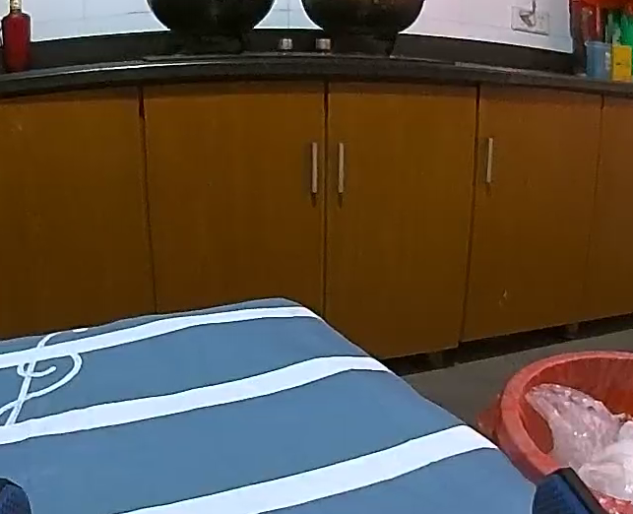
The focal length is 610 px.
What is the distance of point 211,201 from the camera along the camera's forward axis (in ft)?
3.966

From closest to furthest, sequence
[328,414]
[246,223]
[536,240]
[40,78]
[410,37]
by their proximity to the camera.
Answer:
[328,414]
[40,78]
[246,223]
[536,240]
[410,37]

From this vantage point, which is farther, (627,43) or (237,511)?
(627,43)

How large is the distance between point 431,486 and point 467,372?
4.023 ft

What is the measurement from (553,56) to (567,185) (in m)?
0.786

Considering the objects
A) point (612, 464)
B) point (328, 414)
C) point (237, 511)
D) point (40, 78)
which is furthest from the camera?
point (40, 78)

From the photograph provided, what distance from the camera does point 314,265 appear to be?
1324 millimetres

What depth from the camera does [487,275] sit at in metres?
1.494

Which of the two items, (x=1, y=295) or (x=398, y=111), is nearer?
(x=1, y=295)

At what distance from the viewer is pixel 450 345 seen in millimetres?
1522

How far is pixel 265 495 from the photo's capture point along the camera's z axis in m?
0.348

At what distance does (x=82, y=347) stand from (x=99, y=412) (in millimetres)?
121

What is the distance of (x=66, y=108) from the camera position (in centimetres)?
106.2

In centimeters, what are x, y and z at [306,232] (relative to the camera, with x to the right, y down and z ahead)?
(-2.1, -5.2, 129.8)

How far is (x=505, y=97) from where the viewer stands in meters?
1.369

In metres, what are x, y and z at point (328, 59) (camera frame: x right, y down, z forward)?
(0.027, -0.405, 1.203)

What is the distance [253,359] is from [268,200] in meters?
0.761

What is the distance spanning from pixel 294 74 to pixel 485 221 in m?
0.589

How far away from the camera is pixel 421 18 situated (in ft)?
6.006

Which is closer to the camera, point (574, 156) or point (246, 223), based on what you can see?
point (246, 223)

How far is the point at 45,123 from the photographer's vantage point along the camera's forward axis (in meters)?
1.055

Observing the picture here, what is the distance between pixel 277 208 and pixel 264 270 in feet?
0.445

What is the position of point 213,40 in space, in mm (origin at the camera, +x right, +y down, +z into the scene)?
(-240, -518, 1372)
